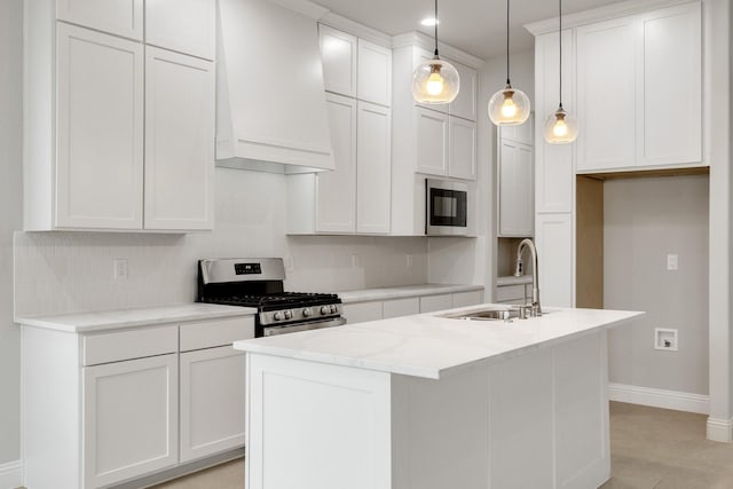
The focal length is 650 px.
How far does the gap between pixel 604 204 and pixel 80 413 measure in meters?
4.11

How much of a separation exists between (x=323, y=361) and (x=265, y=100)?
2.37m

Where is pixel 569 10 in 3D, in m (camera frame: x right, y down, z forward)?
(1.48, -1.71, 4.72)

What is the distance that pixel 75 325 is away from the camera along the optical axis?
117 inches

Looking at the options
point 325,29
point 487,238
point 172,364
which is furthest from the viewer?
point 487,238

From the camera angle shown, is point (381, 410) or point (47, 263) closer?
point (381, 410)

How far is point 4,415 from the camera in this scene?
3.29 m

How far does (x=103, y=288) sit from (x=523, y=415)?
2.38 metres

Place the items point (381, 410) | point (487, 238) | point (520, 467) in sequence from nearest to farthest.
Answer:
point (381, 410)
point (520, 467)
point (487, 238)

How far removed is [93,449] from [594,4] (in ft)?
13.9

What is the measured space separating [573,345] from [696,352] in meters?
2.18

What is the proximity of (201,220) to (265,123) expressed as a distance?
2.49ft

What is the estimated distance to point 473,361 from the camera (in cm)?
207

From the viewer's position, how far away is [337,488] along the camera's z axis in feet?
7.23

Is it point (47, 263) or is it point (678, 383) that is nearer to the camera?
point (47, 263)

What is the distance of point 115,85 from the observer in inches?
132

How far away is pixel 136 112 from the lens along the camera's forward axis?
11.3 feet

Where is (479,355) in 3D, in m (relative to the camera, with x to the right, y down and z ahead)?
(0.38, 0.37, 2.16)

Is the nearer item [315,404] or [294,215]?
[315,404]

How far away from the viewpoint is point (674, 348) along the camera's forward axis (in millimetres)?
4910

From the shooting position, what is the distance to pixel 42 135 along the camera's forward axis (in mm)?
3197

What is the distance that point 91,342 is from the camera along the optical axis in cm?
302

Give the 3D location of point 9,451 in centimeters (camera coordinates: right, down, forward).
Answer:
(-182, 106, 330)
